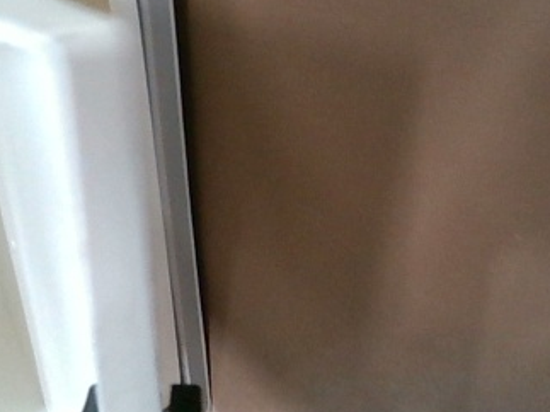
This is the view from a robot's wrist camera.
What's the camera-distance offset of the spot at pixel x=252, y=356 beyond the spot at pixel x=404, y=273, in m?
=> 0.107
in the picture how much farther away the spot at pixel x=263, y=63 is than the spot at pixel x=406, y=79
(in m)
=> 0.056
Of the spot at pixel x=494, y=314 and the spot at pixel x=133, y=84, which one is farther from the camera?
=> spot at pixel x=494, y=314
From the camera, how far is the spot at pixel x=513, y=307, in m?
=> 0.173
Between the spot at pixel x=133, y=84 and the spot at pixel x=263, y=63, what's the distance, in m?
=> 0.128
Distance, the spot at pixel x=404, y=273 to the spot at pixel x=494, y=314, in m?
=> 0.032
What distance is there between the spot at pixel x=513, y=307 and the spot at pixel x=252, y=356, in m?
=> 0.161
